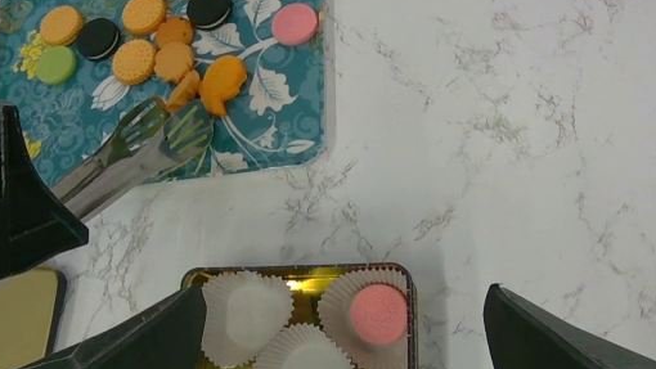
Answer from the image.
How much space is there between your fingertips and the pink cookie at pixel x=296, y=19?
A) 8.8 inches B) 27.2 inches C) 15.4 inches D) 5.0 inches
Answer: C
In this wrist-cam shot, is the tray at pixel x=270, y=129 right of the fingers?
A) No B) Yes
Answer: A
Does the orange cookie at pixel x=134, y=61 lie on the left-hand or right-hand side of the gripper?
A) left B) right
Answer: A
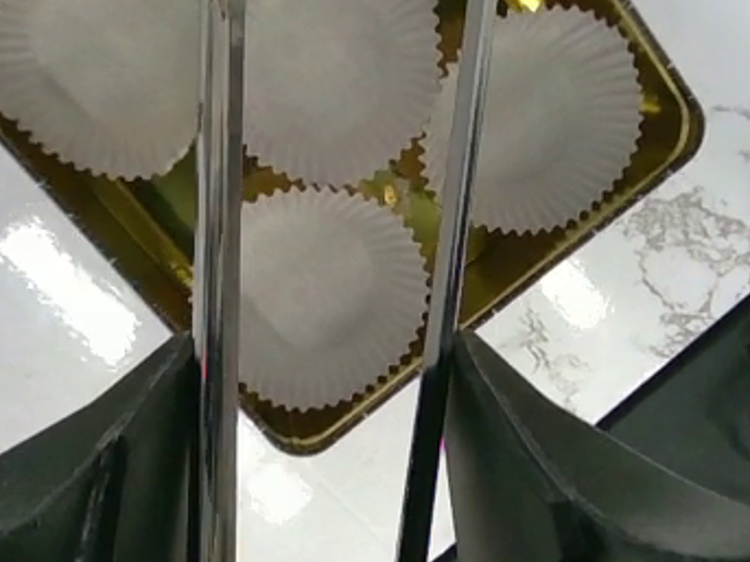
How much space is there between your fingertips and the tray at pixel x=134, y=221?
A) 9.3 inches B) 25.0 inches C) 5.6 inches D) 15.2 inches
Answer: C
